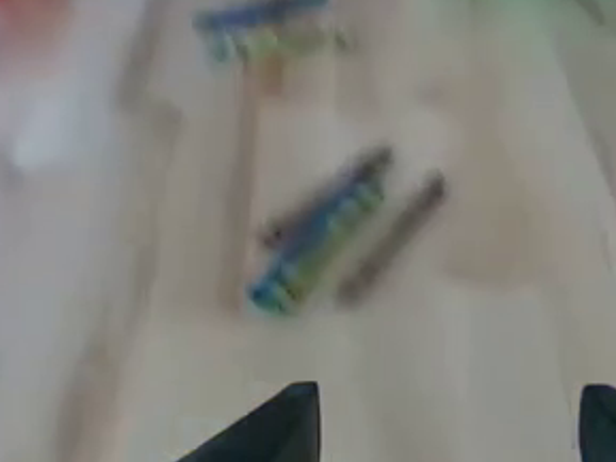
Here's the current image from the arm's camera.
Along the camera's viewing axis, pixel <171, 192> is 359 mm out.
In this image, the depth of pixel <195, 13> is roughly 484 mm.
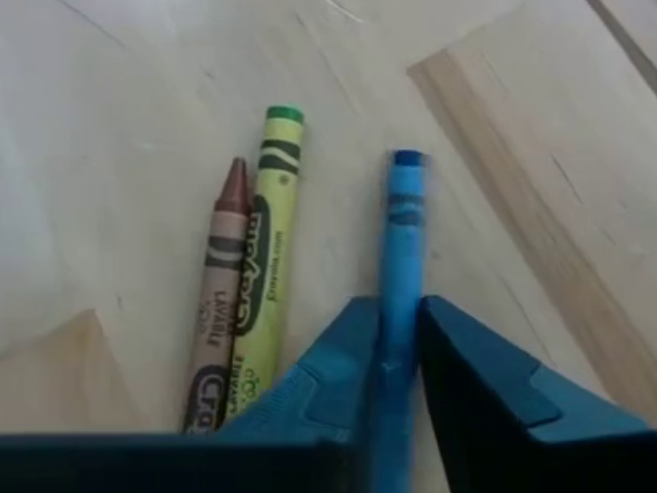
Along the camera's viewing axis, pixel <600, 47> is 103 mm out.
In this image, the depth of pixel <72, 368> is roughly 109 mm.
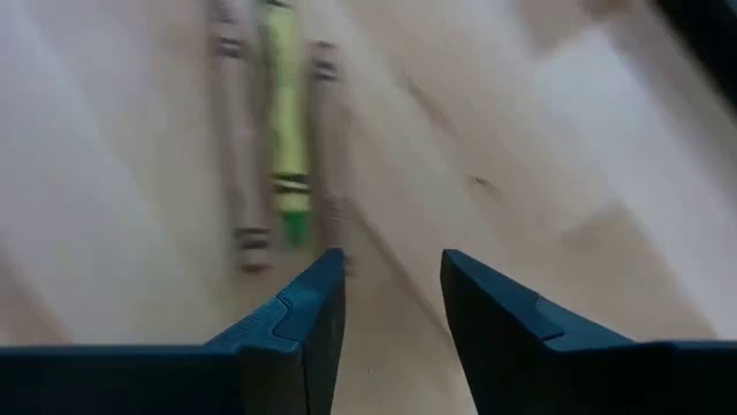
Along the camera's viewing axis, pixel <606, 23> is 131 mm out.
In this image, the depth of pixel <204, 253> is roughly 117 mm.
